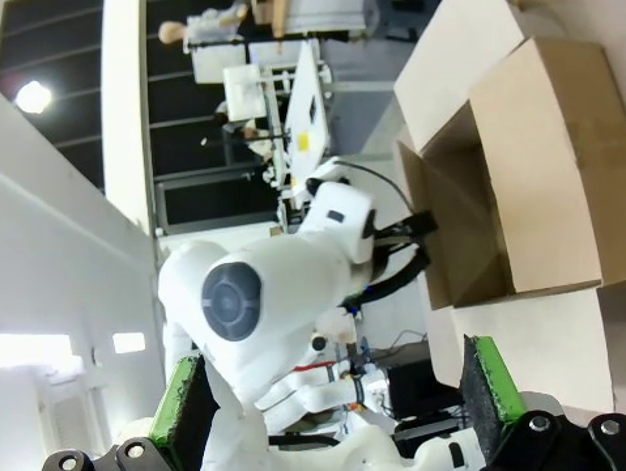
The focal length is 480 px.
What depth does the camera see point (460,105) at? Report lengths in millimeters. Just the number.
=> 559
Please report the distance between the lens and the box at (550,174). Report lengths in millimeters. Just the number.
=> 405
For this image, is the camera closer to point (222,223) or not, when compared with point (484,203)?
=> no
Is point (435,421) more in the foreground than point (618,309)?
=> no
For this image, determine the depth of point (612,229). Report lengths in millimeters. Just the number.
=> 365
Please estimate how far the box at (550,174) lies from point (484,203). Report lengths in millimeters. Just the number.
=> 274
